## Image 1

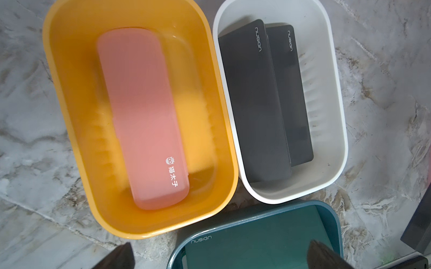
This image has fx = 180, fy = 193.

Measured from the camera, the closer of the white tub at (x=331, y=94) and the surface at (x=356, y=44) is the white tub at (x=331, y=94).
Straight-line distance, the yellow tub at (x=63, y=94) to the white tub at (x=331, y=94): 32.2 cm.
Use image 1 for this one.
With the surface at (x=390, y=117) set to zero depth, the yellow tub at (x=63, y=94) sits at -16.8 cm.
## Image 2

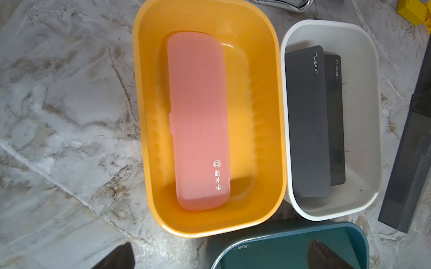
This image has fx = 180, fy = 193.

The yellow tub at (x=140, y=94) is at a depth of 18.5 cm.
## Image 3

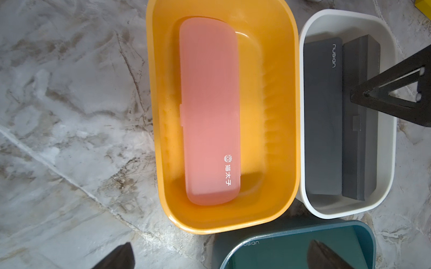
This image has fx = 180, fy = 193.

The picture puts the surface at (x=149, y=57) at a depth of 17.3 cm.
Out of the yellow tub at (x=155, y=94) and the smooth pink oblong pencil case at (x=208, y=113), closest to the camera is the yellow tub.
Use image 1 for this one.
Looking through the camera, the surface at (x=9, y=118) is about 22.8 cm away.
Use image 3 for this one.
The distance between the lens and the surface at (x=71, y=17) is 21.6 cm.
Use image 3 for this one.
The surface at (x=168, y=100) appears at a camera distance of 23.2 cm.
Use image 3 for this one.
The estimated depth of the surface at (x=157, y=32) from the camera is 18.9 cm.
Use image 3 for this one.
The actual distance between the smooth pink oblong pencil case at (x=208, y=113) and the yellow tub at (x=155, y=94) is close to 7.2 cm.
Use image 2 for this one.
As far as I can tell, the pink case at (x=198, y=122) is 23.7 cm from the camera.
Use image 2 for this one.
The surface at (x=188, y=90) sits 23.7 cm from the camera.
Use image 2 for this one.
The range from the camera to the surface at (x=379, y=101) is 26.2 cm.
